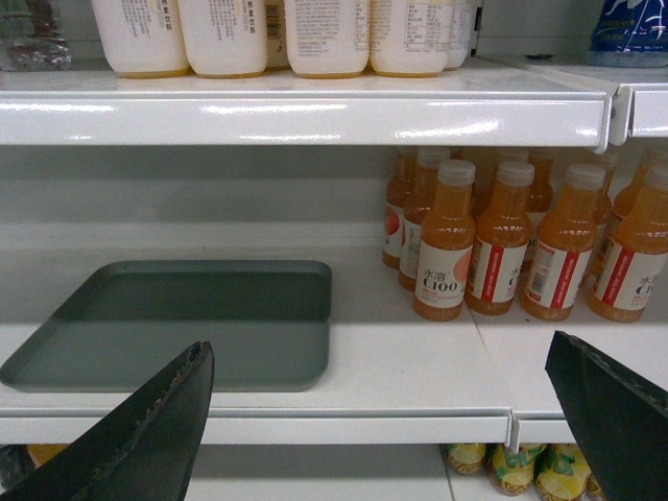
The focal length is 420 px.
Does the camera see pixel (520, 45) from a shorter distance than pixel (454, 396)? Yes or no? No
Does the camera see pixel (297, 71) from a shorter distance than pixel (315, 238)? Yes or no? Yes
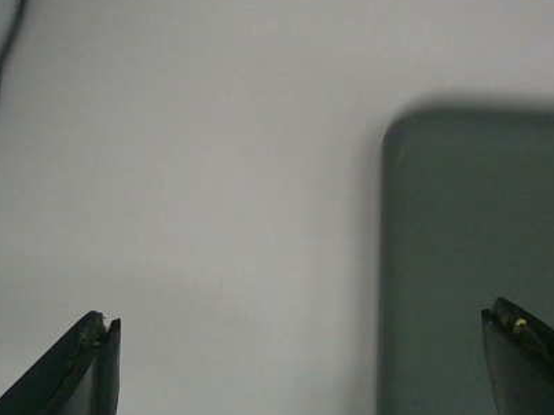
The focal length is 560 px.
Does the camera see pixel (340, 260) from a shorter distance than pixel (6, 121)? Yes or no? Yes
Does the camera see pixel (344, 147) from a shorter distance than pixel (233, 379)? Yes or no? No
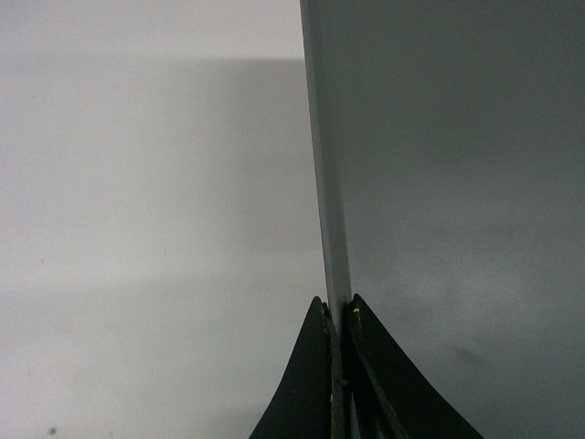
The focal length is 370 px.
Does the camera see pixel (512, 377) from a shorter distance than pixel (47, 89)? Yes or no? Yes
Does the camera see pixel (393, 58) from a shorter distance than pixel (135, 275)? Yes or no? Yes
